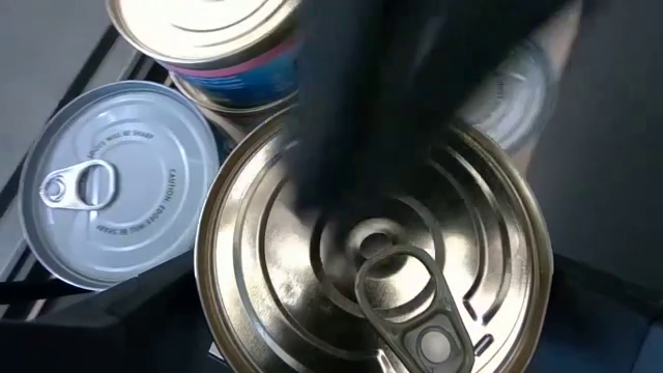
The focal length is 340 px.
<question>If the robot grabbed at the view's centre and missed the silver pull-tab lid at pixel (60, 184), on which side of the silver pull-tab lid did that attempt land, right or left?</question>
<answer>right</answer>
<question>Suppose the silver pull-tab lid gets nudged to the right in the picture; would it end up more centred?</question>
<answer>yes</answer>
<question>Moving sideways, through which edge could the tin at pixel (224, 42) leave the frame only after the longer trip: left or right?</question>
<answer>right</answer>
